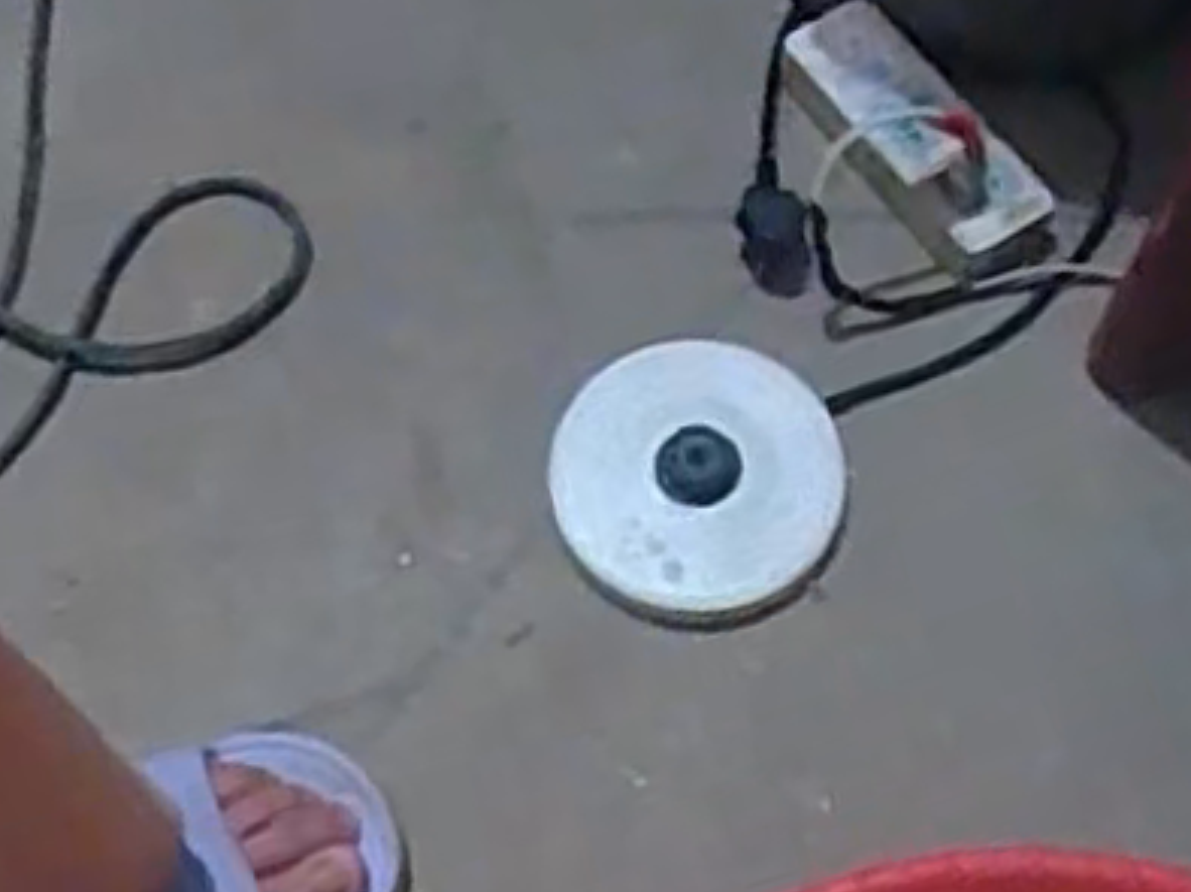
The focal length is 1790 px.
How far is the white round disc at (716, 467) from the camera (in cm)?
78.0
